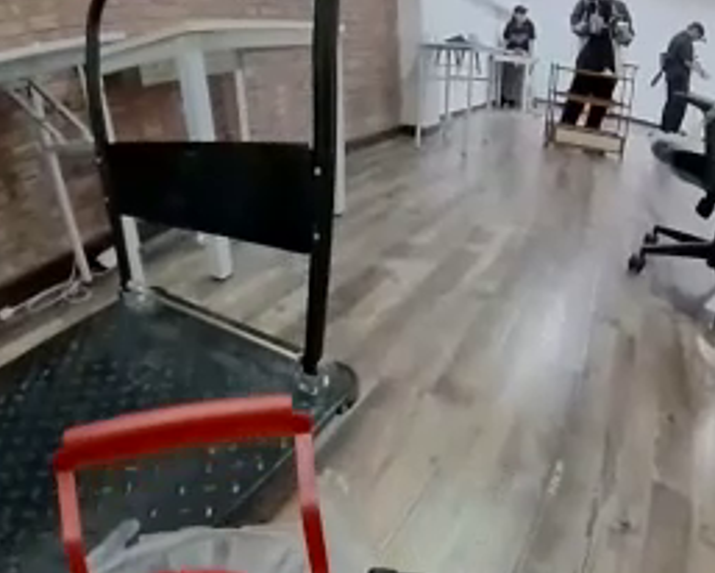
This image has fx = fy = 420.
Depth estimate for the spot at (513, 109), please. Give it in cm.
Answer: approximately 588.2 centimetres
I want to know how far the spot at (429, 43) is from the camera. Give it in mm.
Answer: approximately 3115 millimetres
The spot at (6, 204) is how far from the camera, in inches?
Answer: approximately 41.6 inches
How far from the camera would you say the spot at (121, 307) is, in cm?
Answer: approximately 83.6 centimetres
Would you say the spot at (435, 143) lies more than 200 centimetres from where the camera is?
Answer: yes
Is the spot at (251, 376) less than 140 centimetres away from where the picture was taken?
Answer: yes
